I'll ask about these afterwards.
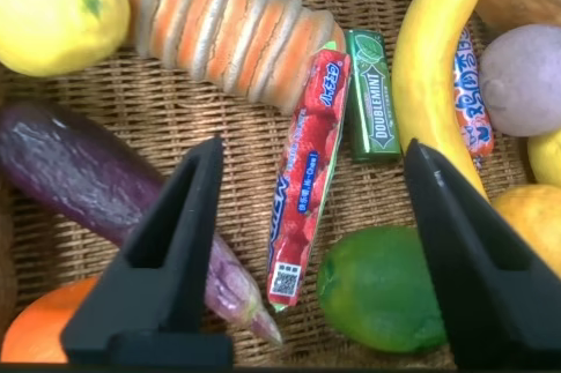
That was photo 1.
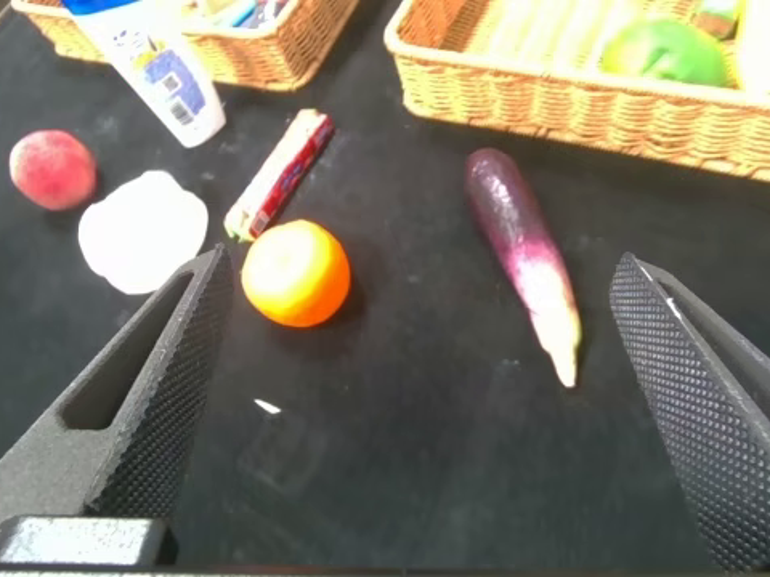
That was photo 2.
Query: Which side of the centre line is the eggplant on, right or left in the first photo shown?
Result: left
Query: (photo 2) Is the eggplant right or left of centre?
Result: right
